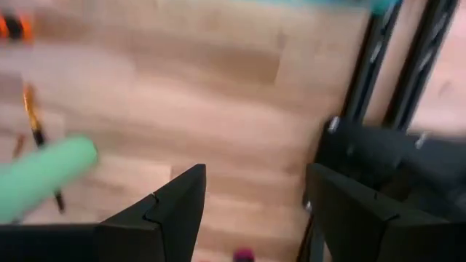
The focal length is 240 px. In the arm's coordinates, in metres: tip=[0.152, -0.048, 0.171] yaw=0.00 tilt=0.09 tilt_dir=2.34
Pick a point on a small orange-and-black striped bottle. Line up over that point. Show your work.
Small orange-and-black striped bottle: at (15, 24)
Where the gripper would land: (256, 100)
Error right in the picture ≈ -0.263 m
Error up in the picture ≈ 0.085 m
Picture right, in the arm's axes = (cos(yaw), sin(yaw)) = (cos(0.00), sin(0.00)) = (1.000, 0.000)
Picture up, in the arm's axes = (-sin(yaw), cos(yaw)) = (0.000, 1.000)
Move = error right × picture right + error up × picture up = -0.263 × (1.000, 0.000) + 0.085 × (0.000, 1.000) = (-0.263, 0.085) m
New position = tip + move = (0.152, -0.048) + (-0.263, 0.085) = (-0.111, 0.037) m
Length of the move = √((-0.263)² + 0.085²) = 0.276 m
Lined up already (within 0.02 m)? 0.276 ≥ 0.02, so no
